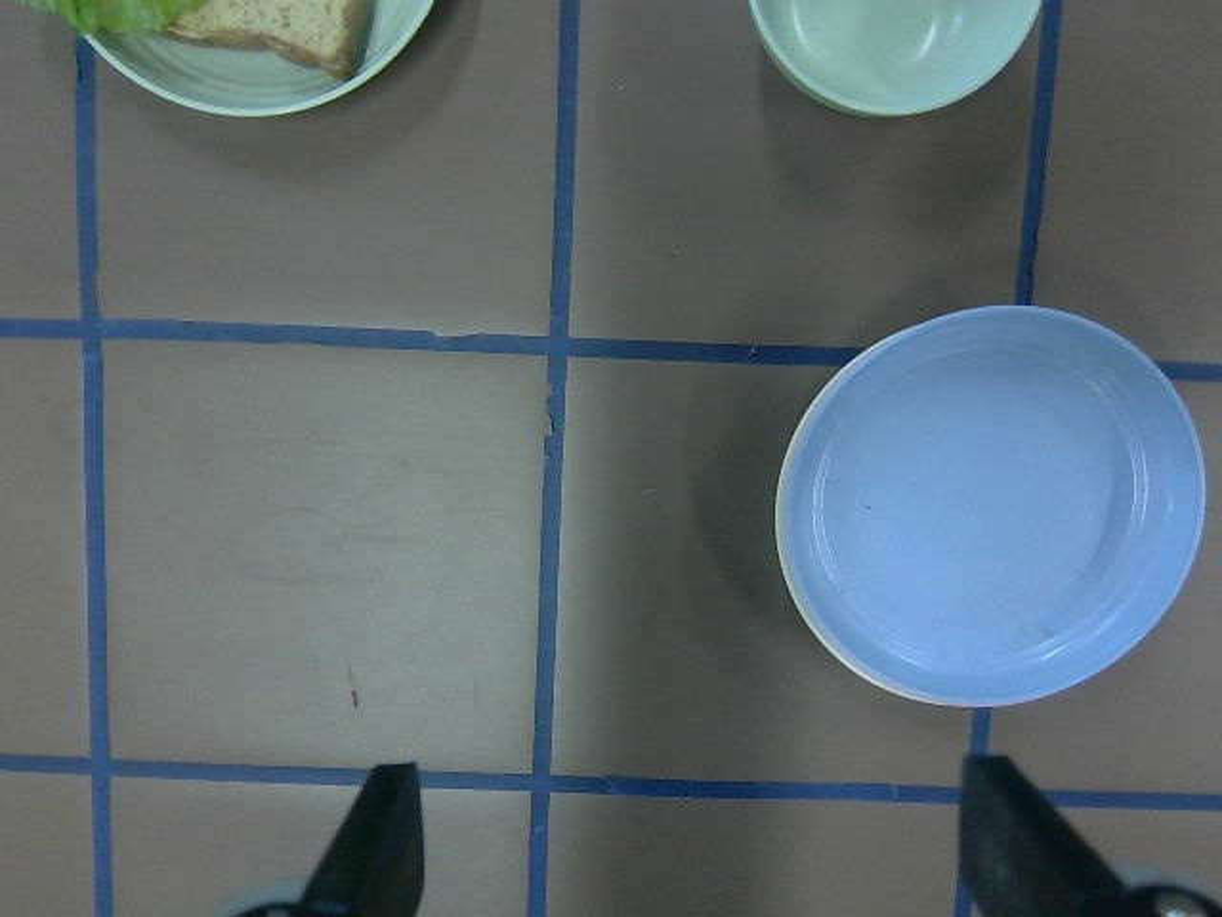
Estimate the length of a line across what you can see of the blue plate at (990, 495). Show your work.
Physical span ≈ 20.7 cm
Opposite edges: (990, 308), (990, 703)
Apparent span = 703 − 308 = 395 px
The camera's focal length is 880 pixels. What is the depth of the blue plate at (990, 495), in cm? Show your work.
Depth = focal length × physical span / apparent span = 880 × 20.7 / 395 = 46.1 cm
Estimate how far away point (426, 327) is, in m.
0.466
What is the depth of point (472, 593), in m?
0.482
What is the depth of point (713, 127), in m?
0.455
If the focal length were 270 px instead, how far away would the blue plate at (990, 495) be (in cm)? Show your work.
Depth = focal length × physical span / apparent span = 270 × 20.7 / 395 = 14.1 cm
